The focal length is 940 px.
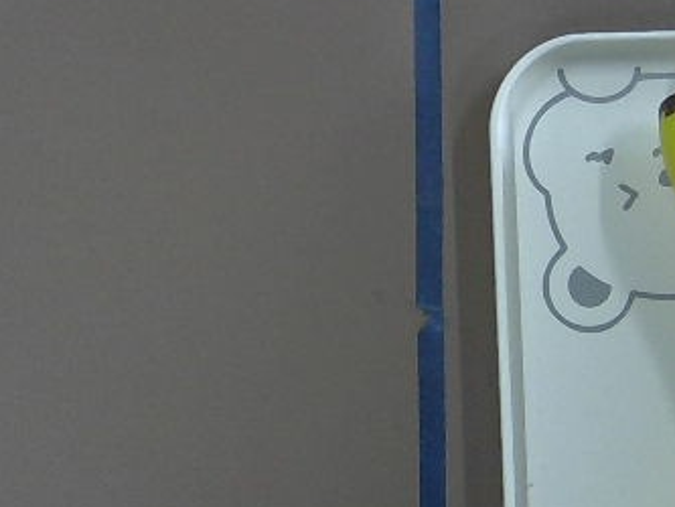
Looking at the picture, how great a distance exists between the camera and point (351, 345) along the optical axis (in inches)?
13.93

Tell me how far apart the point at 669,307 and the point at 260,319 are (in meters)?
0.154

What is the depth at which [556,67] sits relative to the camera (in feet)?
1.141

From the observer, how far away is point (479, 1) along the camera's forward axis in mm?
346

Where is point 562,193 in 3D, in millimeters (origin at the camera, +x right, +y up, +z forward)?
(84, 22, 354)

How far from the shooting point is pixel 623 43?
0.345 m

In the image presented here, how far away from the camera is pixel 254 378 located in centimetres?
35.2

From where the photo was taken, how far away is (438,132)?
34.9 cm

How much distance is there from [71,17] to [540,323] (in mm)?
206

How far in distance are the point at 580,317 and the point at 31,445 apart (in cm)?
20.7

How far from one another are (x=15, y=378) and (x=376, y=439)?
0.439 feet

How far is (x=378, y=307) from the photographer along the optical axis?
0.353 meters

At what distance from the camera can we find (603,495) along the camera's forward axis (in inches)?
14.34

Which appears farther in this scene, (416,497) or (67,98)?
(416,497)

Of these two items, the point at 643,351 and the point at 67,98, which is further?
the point at 643,351

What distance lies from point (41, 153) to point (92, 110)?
0.079 ft

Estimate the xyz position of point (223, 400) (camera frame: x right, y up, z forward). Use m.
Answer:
(-0.042, -0.054, 0.352)

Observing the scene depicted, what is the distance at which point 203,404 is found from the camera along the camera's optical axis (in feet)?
1.153

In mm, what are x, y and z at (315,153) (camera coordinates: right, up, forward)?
(-8, 37, 346)

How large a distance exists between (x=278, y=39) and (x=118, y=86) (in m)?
0.061
